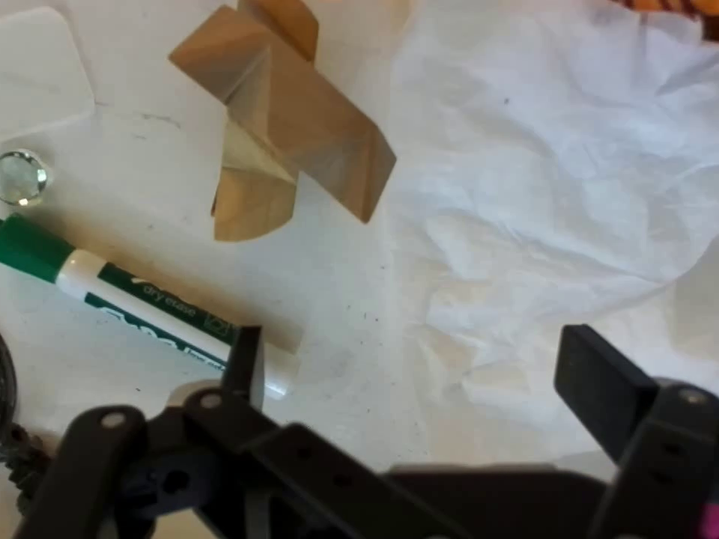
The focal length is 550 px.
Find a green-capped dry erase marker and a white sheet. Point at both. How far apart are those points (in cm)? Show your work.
Green-capped dry erase marker: pixel (34, 251), depth: about 18.8 cm
White sheet: pixel (587, 129), depth: about 18.9 cm
Difference in the image plane: about 19.4 cm
Depth difference = 18.9 - 18.8 = 0.1 cm
Total distance = sqrt(difference in the image plane^2 + depth difference^2) = sqrt(19.4^2 + 0.1^2) = 19.4 cm
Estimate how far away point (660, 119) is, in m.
0.18
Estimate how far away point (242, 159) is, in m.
0.17
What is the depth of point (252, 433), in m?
0.10
